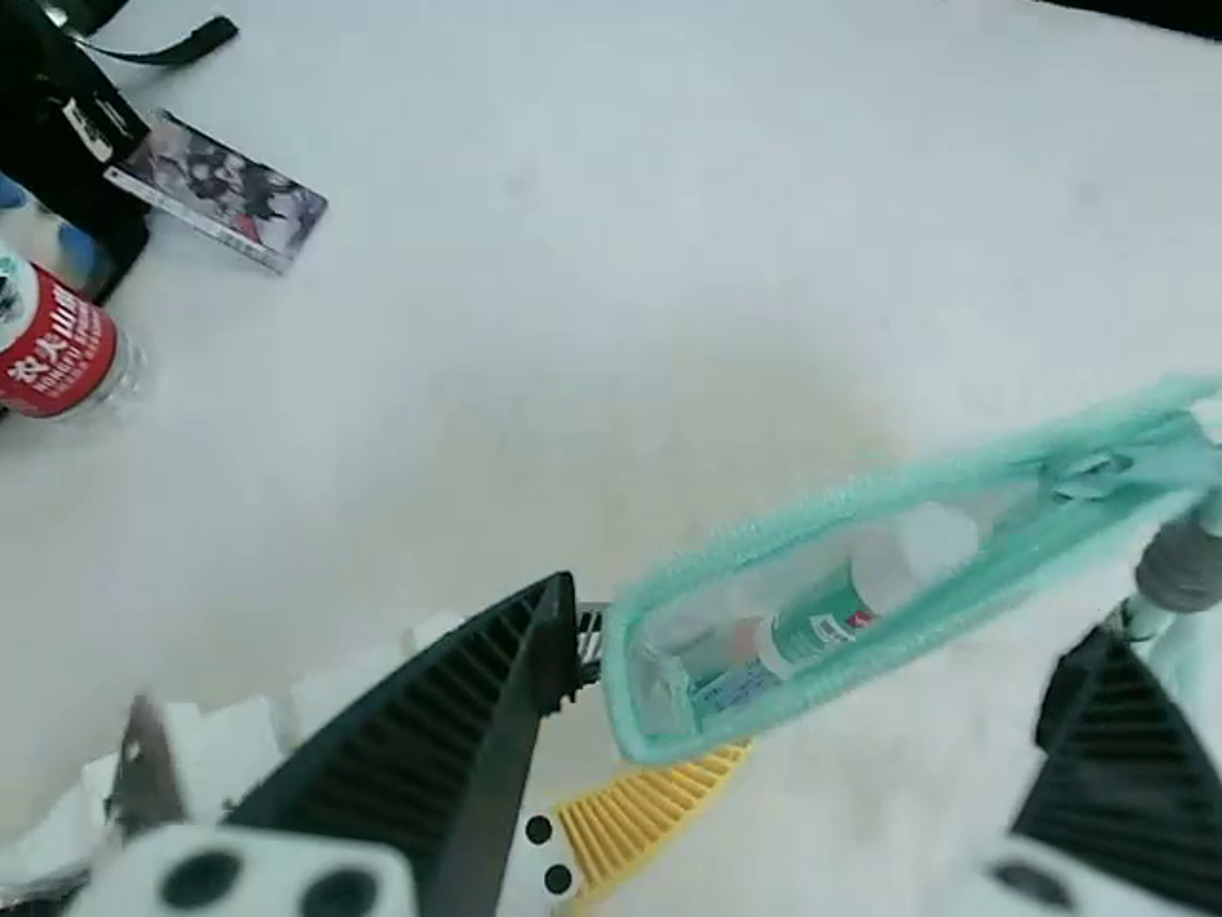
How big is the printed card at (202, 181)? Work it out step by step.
True size ≈ 9.9 cm
Opposite edges: (141, 148), (306, 239)
Size in the image = √((306 − 141)² + (239 − 148)²) = 188 px
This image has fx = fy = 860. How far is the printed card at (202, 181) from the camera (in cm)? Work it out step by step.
Depth = focal length × true size ÷ size in the image = 860 × 9.9 ÷ 188 = 45.3 cm
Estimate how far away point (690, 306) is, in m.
0.39
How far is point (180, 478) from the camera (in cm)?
41.7
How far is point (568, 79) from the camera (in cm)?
45.6
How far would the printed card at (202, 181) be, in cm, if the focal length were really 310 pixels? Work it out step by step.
Depth = focal length × true size ÷ size in the image = 310 × 9.9 ÷ 188 = 16.3 cm
